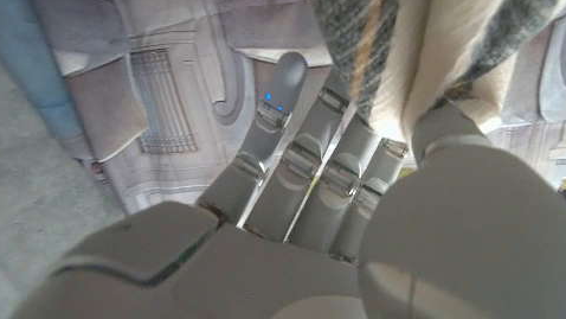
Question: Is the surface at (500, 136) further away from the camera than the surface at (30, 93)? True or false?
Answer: false

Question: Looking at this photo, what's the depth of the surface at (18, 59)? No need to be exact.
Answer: 0.52 m

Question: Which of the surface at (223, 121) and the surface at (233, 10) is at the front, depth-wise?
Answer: the surface at (233, 10)

